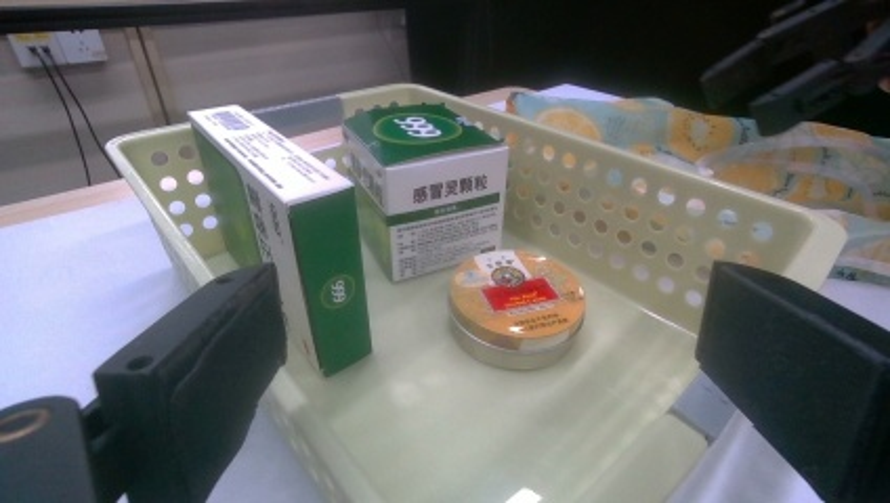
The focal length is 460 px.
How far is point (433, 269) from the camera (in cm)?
28.1
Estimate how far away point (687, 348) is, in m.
0.23
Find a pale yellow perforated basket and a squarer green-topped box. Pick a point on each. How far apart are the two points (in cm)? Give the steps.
Pale yellow perforated basket: at (427, 426), depth ≈ 19.6 cm
Squarer green-topped box: at (427, 168), depth ≈ 24.4 cm
Difference in the image plane ≈ 12.0 cm
Depth difference = 24.4 − 19.6 = 4.8 cm
Total distance = √(difference in the image plane² + depth difference²) = √(12.0² + 4.8²) = 12.9 cm
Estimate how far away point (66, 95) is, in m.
1.13
